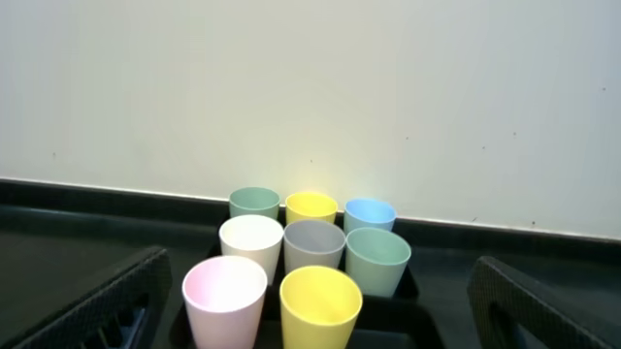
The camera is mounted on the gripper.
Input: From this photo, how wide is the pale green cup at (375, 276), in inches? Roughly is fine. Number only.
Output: 3
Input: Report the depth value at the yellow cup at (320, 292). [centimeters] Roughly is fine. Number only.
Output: 33
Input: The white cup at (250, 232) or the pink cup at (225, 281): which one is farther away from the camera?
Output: white cup
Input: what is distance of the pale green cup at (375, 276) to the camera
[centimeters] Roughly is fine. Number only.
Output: 35
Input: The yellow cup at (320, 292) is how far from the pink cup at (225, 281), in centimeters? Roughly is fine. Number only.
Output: 10
